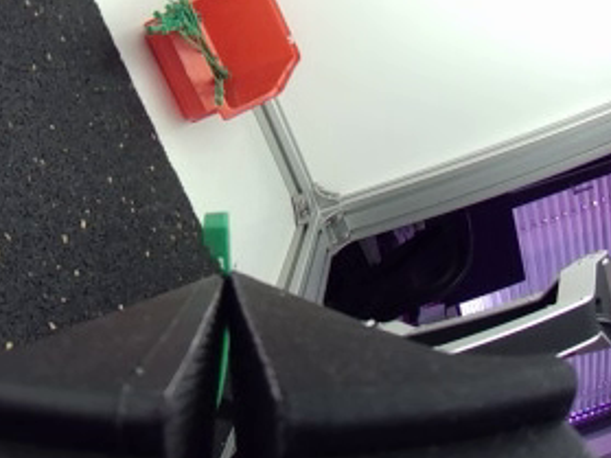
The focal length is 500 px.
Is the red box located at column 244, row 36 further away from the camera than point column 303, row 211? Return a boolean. false
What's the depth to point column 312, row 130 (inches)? 34.2 inches
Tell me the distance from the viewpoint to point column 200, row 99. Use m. 0.527 metres
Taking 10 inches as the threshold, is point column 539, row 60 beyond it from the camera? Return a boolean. true
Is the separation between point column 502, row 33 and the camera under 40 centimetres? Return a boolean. false
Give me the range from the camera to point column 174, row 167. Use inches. 19.8 inches
